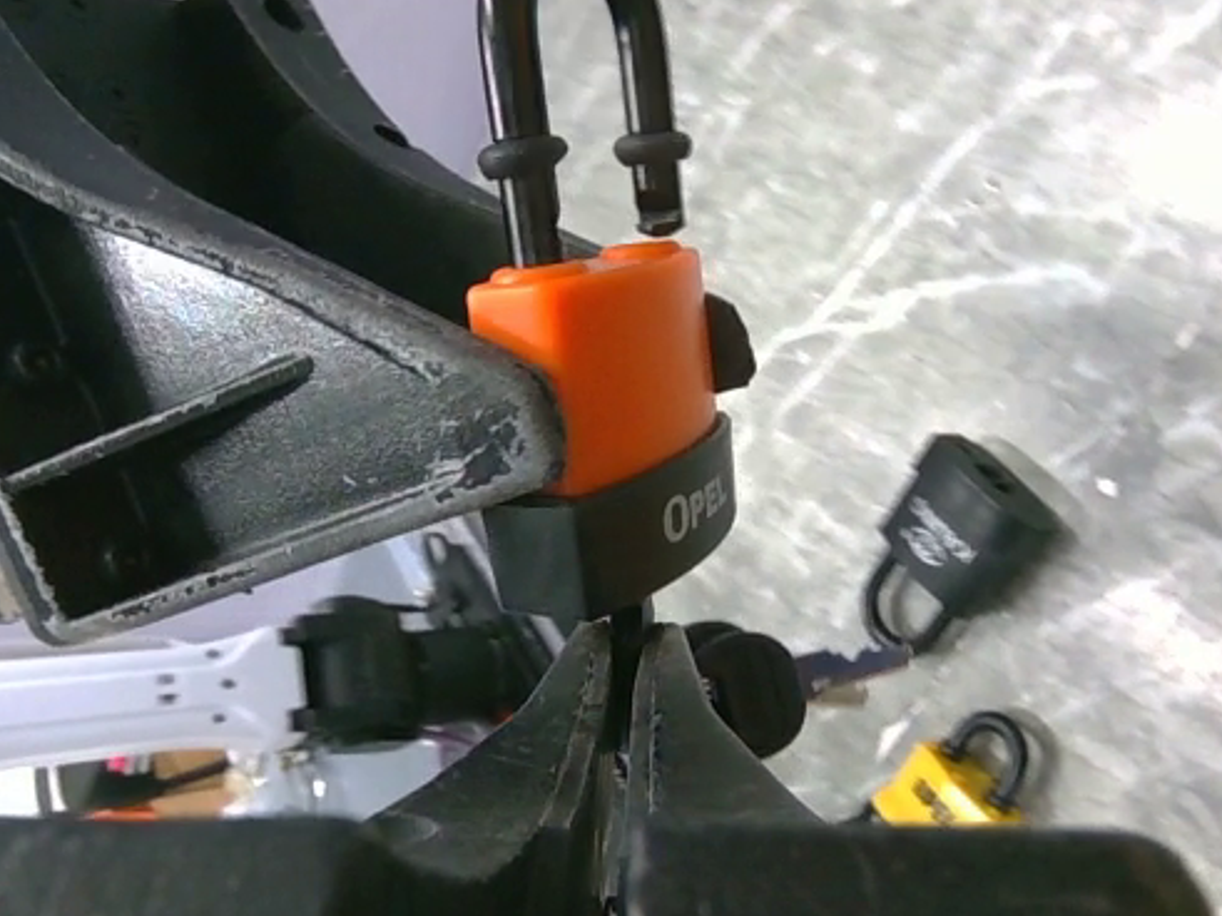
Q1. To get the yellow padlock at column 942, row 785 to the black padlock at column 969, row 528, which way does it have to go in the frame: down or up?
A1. Up.

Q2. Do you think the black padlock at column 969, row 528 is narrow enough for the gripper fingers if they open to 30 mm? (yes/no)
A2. No.

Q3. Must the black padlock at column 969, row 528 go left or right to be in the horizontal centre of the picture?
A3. Left.

